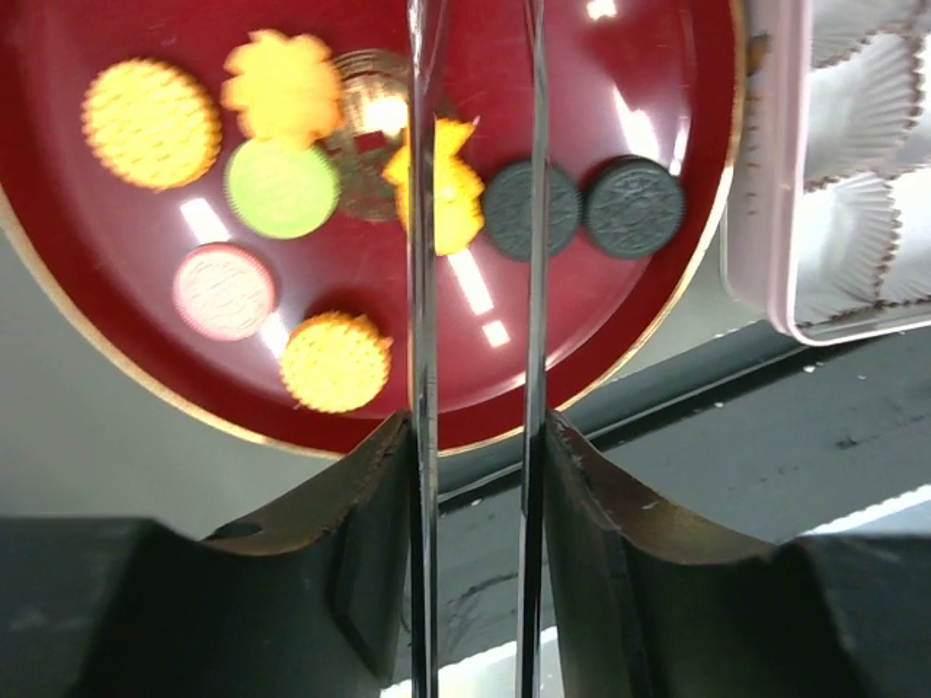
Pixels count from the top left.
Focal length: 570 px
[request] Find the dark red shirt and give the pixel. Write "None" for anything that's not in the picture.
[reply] None
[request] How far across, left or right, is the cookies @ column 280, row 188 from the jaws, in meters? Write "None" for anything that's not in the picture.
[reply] left by 0.085m
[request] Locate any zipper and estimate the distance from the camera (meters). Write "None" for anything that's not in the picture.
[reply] None
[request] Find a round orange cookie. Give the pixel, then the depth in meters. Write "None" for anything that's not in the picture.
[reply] column 150, row 122, 0.226m
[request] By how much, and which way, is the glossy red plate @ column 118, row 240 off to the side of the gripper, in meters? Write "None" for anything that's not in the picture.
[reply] left by 0.163m
